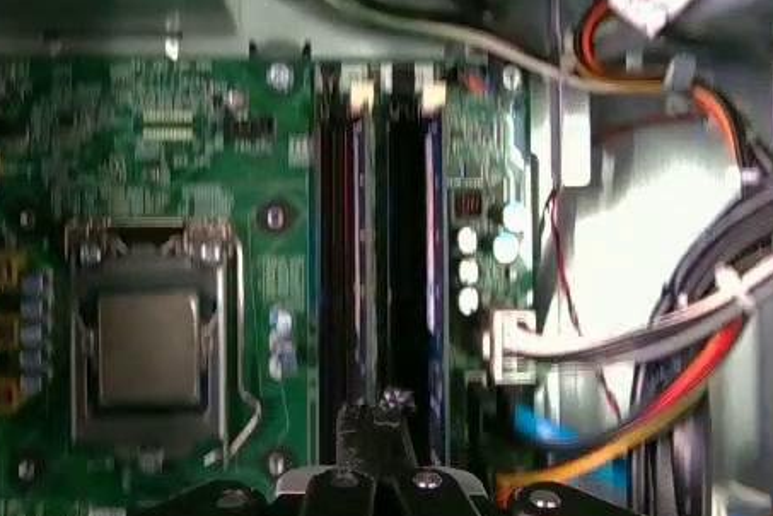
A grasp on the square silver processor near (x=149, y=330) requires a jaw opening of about 2.9cm.
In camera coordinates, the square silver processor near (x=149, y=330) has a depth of 20.1cm.
